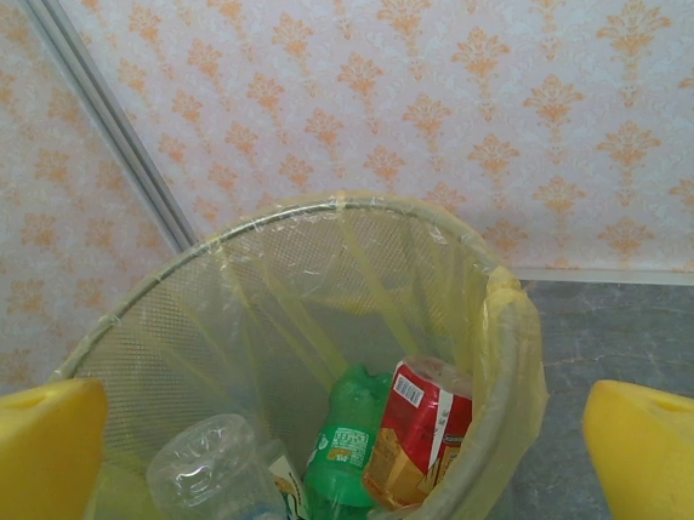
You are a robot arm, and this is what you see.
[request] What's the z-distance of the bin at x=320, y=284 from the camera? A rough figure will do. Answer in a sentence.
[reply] It's about 378 mm away.
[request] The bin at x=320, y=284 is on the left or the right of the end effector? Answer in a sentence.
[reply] The answer is left.
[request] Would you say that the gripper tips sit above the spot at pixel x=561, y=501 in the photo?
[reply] Yes.
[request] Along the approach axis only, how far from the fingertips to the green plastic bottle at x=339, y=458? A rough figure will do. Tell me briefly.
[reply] 173 mm along the approach axis.
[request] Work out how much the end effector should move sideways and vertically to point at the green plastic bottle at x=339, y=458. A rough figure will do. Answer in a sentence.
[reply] It needs 6 mm left and 239 mm down.
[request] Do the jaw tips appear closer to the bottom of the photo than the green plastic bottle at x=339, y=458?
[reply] No.
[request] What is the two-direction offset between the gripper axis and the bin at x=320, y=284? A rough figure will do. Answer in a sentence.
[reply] The gripper should go 20 mm left and 135 mm down.
